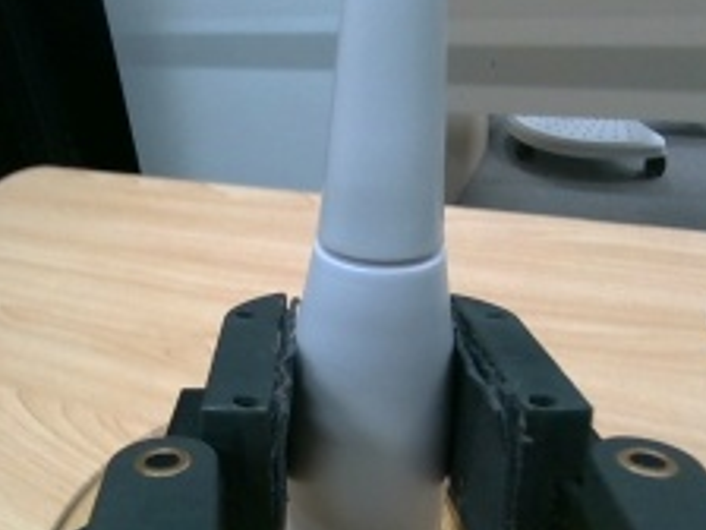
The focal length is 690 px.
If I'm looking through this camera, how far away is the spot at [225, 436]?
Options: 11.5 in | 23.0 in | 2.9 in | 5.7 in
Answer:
2.9 in
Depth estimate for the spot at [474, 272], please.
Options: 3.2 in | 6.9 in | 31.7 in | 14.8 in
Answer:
14.8 in
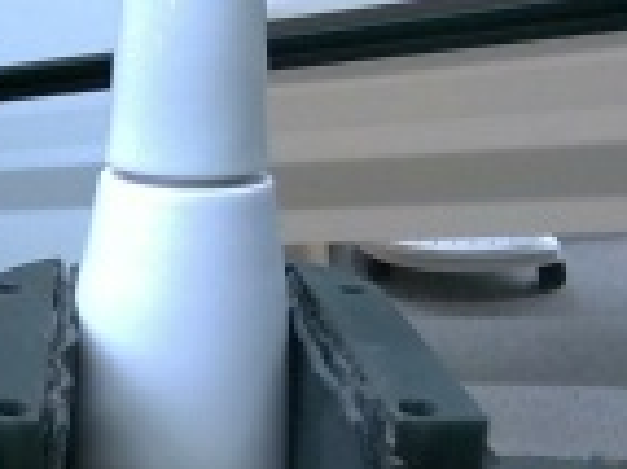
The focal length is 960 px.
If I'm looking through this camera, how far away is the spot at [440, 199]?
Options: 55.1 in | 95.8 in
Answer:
55.1 in
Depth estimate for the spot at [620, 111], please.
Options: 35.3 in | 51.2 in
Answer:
51.2 in
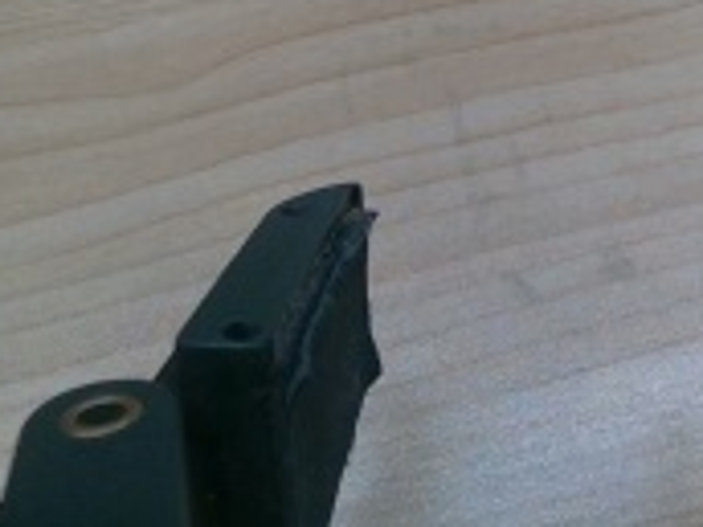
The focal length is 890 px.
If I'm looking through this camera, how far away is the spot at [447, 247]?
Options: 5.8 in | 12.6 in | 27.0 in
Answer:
5.8 in
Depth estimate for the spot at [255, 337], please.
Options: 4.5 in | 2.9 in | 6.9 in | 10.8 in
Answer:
2.9 in
